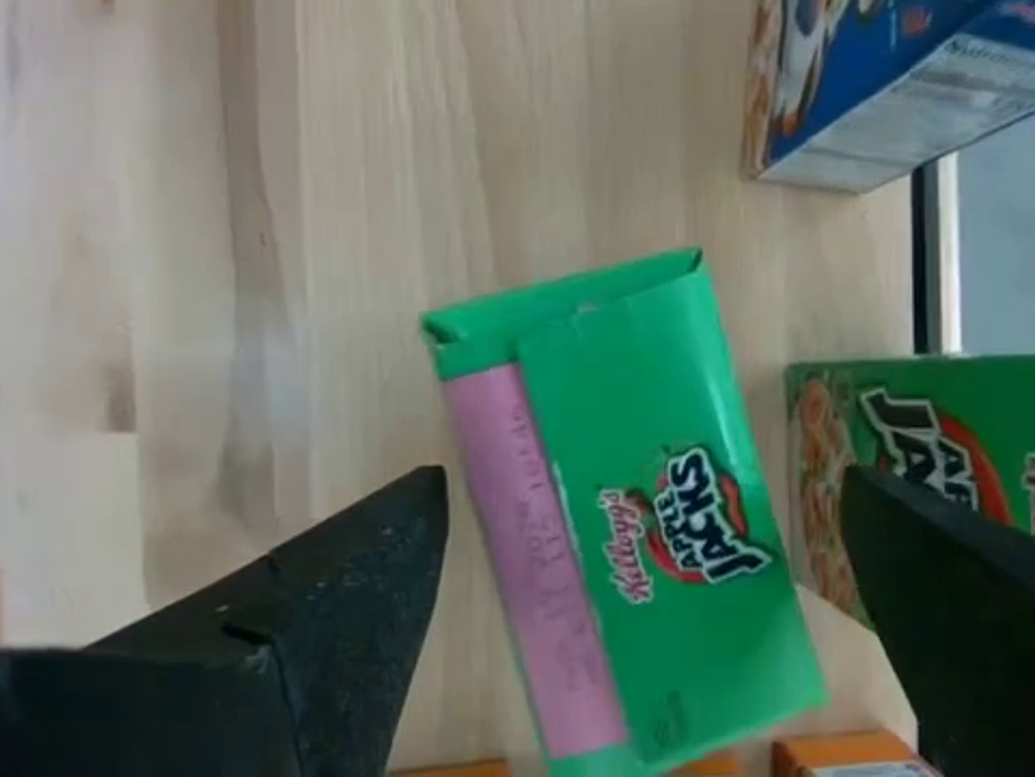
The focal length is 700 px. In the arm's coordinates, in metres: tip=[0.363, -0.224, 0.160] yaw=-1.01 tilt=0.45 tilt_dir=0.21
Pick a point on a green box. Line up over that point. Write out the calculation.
Green box: at (632, 540)
Going straight down, the gripper lands at: (664, 502)
Gap right in the picture ≈ -0.008 m
Gap up in the picture ≈ -0.005 m
Picture right, in the arm's axes = (cos(yaw), sin(yaw)) = (cos(-1.01), sin(-1.01)) = (0.532, -0.847)
Picture up, in the arm's axes = (-sin(yaw), cos(yaw)) = (0.847, 0.532)
Move = gap right × picture right + gap up × picture up = -0.008 × (0.532, -0.847) + (-0.005) × (0.847, 0.532) = (-0.008, 0.004) m
Goal = tip + move = (0.363, -0.224) + (-0.008, 0.004) = (0.355, -0.220) m
Distance to move = √((-0.008)² + 0.004²) = 0.009 m
Lined up already (within 0.02 m)? 0.009 < 0.02, so yes
